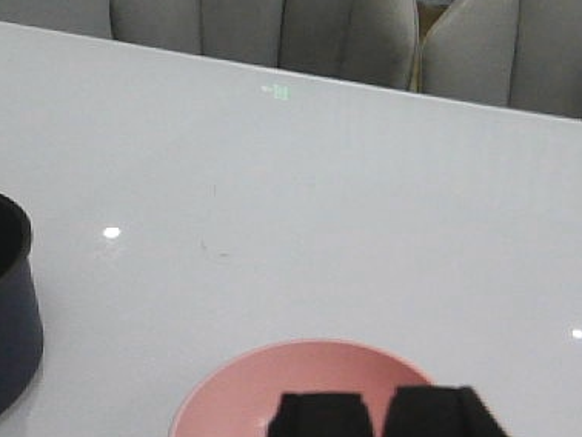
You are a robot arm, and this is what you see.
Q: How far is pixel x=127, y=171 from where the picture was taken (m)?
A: The camera is 0.71 meters from pixel x=127, y=171.
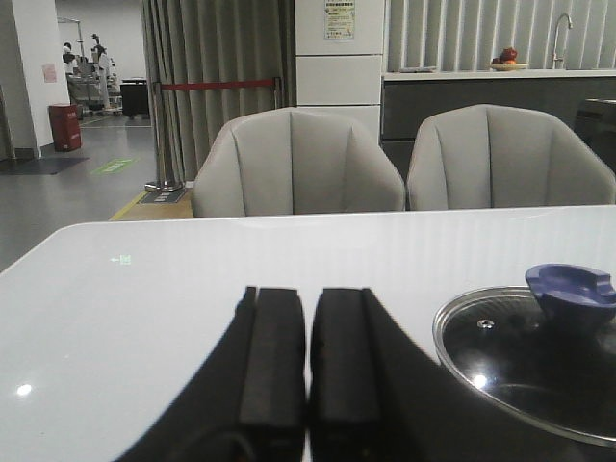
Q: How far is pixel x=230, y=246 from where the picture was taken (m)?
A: The camera is 0.73 meters from pixel x=230, y=246.
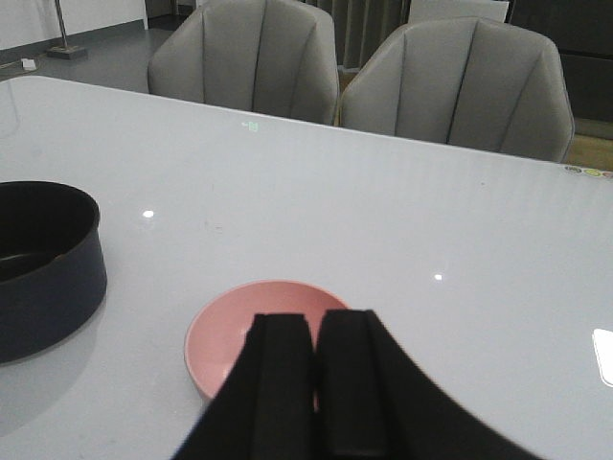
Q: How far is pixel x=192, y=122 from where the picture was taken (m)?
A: The camera is 0.88 meters from pixel x=192, y=122.
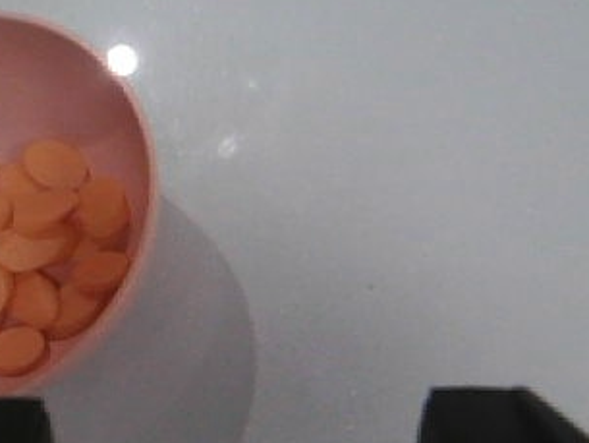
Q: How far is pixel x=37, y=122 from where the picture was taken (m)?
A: The camera is 0.33 meters from pixel x=37, y=122.
